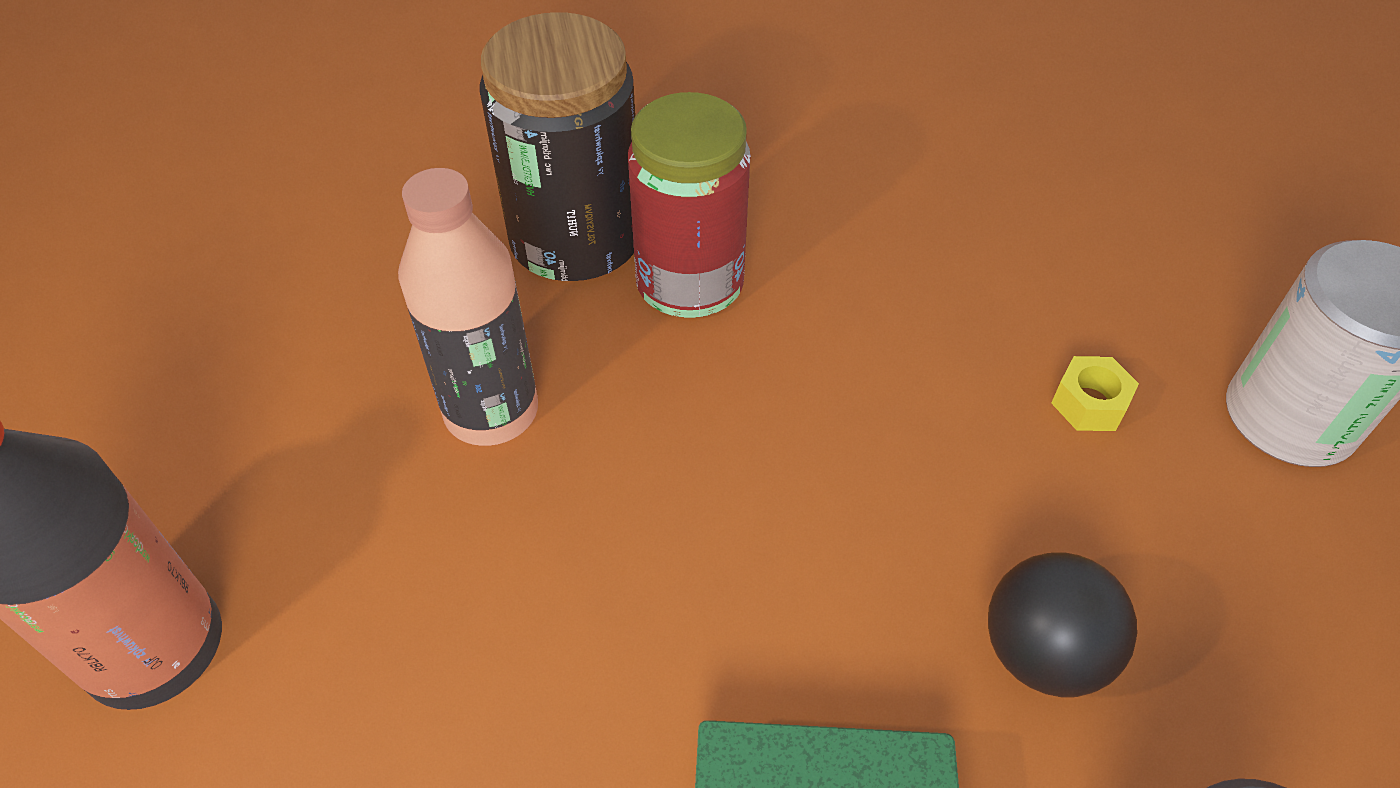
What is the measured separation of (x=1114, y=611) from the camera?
47.7 centimetres

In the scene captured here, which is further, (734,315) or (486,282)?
(734,315)

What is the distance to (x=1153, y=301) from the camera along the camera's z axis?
675 mm

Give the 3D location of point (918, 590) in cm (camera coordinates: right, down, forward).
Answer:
(11.3, 10.1, 55.3)

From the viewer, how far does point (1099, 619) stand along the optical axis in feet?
1.555

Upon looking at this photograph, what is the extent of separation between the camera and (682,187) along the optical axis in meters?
0.579

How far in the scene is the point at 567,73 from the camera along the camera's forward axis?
0.581 metres

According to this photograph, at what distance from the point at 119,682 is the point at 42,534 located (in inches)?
4.38

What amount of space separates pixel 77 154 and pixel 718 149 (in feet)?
1.600

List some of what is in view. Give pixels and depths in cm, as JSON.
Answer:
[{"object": "nut", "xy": [1099, 380], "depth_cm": 62.5}]

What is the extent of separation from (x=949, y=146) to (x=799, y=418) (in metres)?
0.269

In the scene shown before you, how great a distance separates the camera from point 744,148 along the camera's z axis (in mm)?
586

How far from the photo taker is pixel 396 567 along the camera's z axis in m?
0.560

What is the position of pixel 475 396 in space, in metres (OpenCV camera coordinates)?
(-0.119, 0.001, 0.570)

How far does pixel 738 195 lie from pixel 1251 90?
1.507ft

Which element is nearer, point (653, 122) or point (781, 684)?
point (781, 684)

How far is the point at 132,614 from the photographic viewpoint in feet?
1.521

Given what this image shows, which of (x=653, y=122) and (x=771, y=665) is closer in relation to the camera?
(x=771, y=665)
